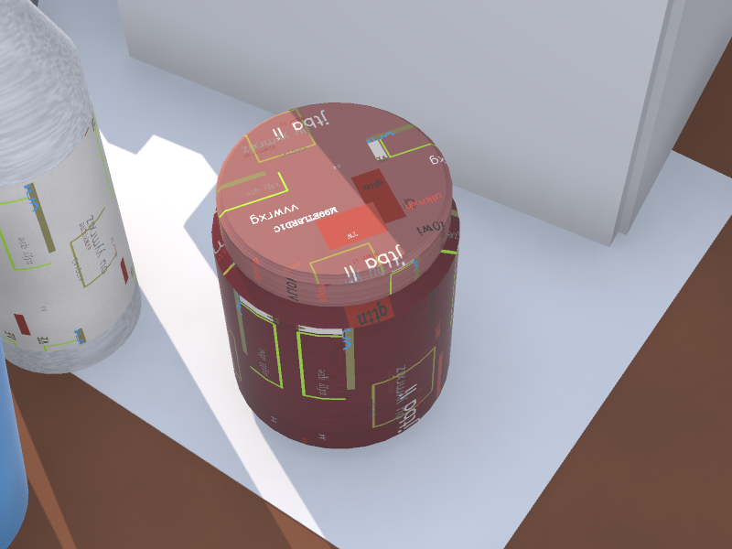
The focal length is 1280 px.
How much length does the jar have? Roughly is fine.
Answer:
0.12 m
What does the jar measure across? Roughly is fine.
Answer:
0.07 m
